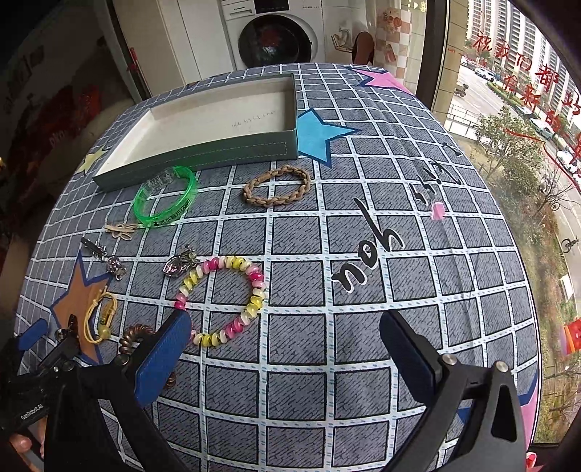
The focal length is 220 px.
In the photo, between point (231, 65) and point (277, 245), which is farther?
point (231, 65)

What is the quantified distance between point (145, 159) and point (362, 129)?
0.262 m

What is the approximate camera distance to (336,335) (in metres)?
0.133

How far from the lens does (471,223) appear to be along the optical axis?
6.20 inches

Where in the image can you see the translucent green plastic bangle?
[165, 202]

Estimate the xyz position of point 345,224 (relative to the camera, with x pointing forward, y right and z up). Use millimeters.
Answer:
(173, 49, 19)

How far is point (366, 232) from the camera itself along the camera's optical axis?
0.167 metres

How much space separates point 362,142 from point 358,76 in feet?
0.912

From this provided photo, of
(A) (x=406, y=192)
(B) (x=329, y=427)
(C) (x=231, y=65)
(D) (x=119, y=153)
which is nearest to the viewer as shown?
(B) (x=329, y=427)

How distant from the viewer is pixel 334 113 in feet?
0.863

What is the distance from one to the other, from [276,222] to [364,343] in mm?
112

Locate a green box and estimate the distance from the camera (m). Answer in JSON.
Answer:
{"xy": [203, 153], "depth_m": 0.207}

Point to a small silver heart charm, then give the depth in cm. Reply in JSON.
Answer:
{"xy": [180, 265], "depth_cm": 16.6}

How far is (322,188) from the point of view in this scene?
0.194 m

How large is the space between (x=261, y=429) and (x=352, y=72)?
0.597 meters

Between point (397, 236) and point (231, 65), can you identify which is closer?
point (397, 236)

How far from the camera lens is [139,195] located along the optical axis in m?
0.205

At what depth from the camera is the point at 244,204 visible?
0.638 ft

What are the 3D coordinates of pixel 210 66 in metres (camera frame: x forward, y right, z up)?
(1.074, -0.495, 1.226)

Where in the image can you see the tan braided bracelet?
(278,185)

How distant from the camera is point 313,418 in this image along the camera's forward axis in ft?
0.360
